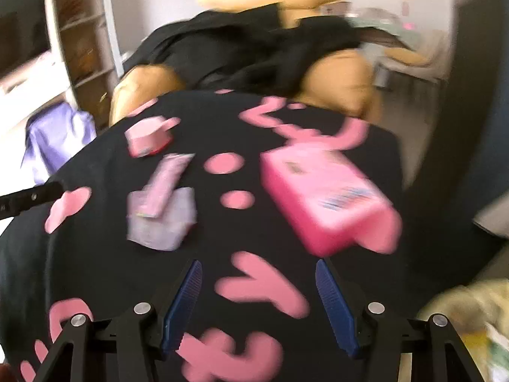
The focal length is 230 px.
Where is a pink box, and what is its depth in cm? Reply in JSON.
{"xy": [334, 208], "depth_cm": 18.4}
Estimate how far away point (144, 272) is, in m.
0.189
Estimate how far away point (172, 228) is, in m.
0.220
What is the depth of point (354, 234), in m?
0.204
